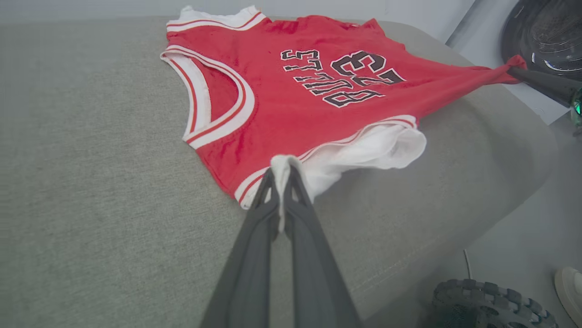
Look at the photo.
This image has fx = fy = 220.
Query: In the actual world, the point at 149,250 is how far from the point at 188,179? Roughly is fine.
Result: 6 cm
Query: Judge whether the point at 66,228 lies more than 6 cm away from the camera.
Result: Yes
Query: Work out which of the point at 161,244 and the point at 188,179 is closer to the camera.
Result: The point at 161,244
Query: Is the point at 47,270 more than 8.6 cm from where the picture was taken?
Result: Yes
Query: Q: distance between the point at 66,228 and the point at 47,270? Roughly is fine.
Result: 3 cm
